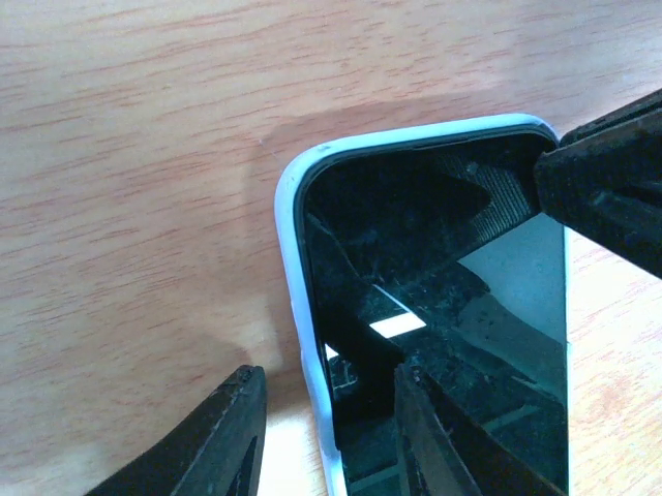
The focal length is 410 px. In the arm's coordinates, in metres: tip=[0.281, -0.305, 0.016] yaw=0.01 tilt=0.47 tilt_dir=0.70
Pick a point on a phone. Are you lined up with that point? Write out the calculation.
Phone: pixel (424, 257)
Spot straight below the gripper: (330, 388)
Offset right in the picture ≈ 0.023 m
Offset up in the picture ≈ 0.031 m
Picture right, in the arm's axes = (cos(yaw), sin(yaw)) = (cos(0.01), sin(0.01)) = (1.000, 0.010)
Picture up, in the arm's axes = (-sin(yaw), cos(yaw)) = (-0.010, 1.000)
Move = offset right · picture right + offset up · picture up = 0.023 · (1.000, 0.010) + 0.031 · (-0.010, 1.000) = (0.023, 0.031) m
Goal = tip + move = (0.281, -0.305) + (0.023, 0.031) = (0.304, -0.274) m
Length of the move = √(0.023² + 0.031²) = 0.039 m
Lined up (within 0.02 m)? 0.039 ≥ 0.02, so no
